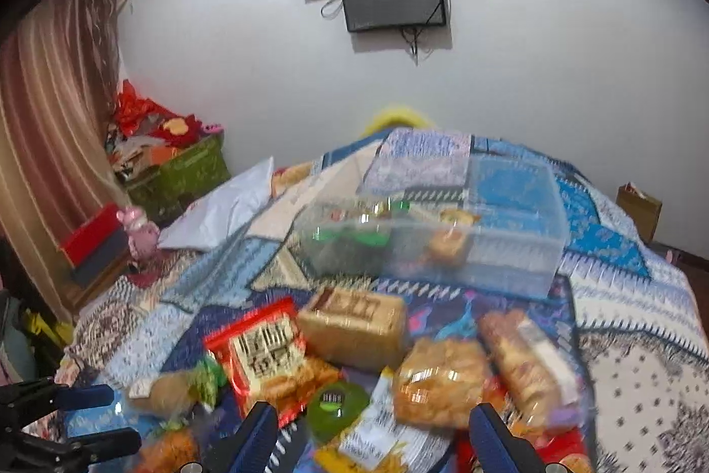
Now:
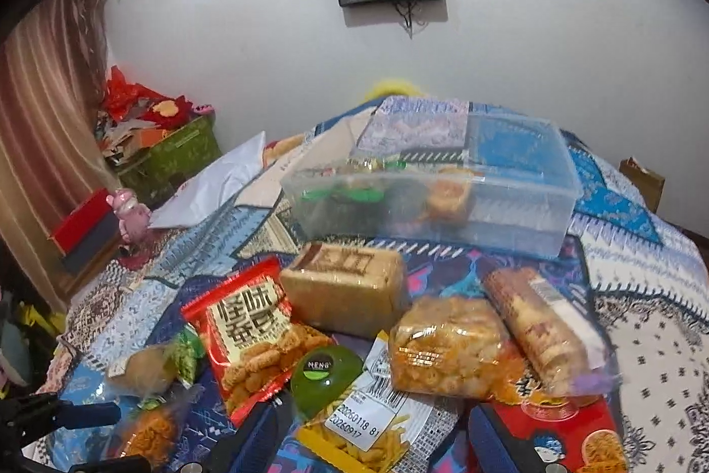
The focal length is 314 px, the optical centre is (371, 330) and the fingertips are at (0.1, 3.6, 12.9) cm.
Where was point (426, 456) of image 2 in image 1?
out of view
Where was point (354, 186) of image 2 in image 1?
[362, 230]
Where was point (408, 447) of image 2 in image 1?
[407, 467]
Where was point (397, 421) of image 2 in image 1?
[398, 446]
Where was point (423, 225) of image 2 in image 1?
[425, 266]
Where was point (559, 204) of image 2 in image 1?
[550, 247]
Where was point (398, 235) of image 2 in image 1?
[401, 275]
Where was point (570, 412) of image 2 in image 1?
[546, 441]
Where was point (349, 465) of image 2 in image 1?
out of view
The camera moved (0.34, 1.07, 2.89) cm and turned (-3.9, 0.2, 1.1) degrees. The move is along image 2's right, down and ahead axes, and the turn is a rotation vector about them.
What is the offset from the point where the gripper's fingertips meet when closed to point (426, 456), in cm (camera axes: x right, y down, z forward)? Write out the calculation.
Match in image 1: out of view, so can't triangulate
Depth by eye: about 13.2 cm
Right of the camera: about 2.5 cm
Down from the camera: about 5.7 cm
From the fingertips = (right, down, depth) - fingertips = (2.5, 5.7, 13.2) - (0.1, 3.6, 12.9) = (2.4, 2.1, 0.3) cm
Between the fingers? no
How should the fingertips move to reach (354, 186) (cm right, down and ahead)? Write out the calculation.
Match in image 1: (362, 230)
Lens distortion: too large to triangulate
Depth by eye: about 23.8 cm
Right of the camera: about -1.4 cm
Down from the camera: about -11.9 cm
From the fingertips = (right, down, depth) - fingertips = (-1.4, -11.9, 23.8) - (0.1, 3.6, 12.9) = (-1.5, -15.5, 10.9) cm
Between the fingers? no
